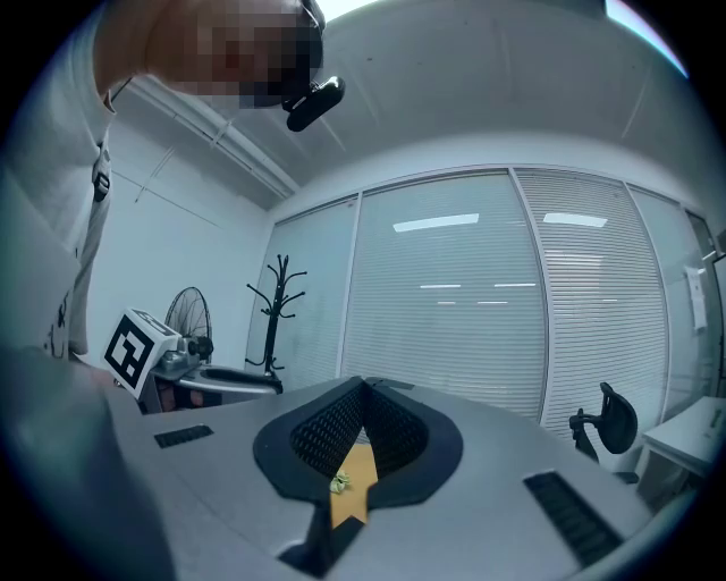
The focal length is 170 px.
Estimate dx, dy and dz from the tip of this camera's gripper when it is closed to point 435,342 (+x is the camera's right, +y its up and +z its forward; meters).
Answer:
(0.337, -0.191, 0.661)

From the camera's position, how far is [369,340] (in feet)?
3.003

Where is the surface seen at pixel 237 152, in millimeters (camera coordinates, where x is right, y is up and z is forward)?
(-1177, 1272, 1086)

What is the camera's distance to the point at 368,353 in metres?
0.899

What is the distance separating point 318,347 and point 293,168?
2.192 meters

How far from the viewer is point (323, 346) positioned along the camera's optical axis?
40.58 inches

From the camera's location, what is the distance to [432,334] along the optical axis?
0.783 m

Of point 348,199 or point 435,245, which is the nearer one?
point 435,245

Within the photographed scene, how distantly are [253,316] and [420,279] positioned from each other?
1500mm

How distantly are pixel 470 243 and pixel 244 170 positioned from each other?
7.703 feet

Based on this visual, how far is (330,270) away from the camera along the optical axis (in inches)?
45.41

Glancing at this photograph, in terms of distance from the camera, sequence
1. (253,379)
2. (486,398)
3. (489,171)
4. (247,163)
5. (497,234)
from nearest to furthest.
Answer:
(253,379) → (486,398) → (497,234) → (489,171) → (247,163)

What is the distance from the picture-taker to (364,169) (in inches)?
49.91

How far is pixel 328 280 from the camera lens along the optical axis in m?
1.140

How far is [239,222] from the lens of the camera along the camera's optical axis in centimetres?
146.7

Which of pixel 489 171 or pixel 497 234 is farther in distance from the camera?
pixel 489 171

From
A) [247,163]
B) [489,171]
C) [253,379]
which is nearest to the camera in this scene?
[253,379]

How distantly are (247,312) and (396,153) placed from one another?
76.97 inches

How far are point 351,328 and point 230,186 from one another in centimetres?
191.7

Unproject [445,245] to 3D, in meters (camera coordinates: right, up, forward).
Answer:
(0.429, 0.246, 0.861)

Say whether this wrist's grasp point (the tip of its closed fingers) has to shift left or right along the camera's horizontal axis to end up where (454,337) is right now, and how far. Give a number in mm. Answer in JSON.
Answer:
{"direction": "right", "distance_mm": 420}

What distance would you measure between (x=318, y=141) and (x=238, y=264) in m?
1.713

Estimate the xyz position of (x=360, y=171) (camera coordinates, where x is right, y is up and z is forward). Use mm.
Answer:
(-49, 1017, 1285)

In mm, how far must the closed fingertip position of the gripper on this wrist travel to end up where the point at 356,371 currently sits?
887

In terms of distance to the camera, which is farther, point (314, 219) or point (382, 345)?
point (314, 219)

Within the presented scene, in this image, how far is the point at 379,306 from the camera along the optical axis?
0.942 metres

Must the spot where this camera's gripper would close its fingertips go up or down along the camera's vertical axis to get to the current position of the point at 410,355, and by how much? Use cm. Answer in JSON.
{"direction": "down", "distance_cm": 26.8}
